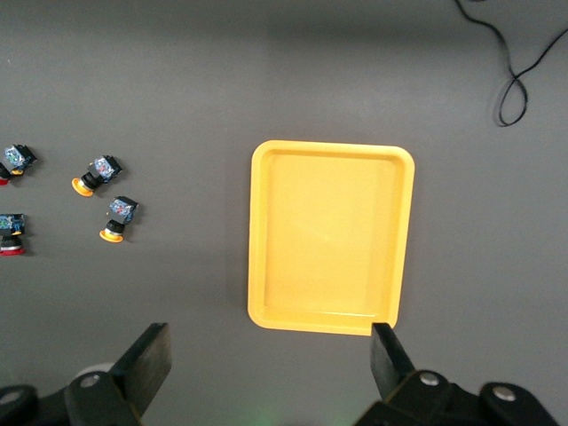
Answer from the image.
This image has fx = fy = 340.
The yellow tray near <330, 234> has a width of 267 mm.
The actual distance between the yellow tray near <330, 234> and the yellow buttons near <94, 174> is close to 428 mm.
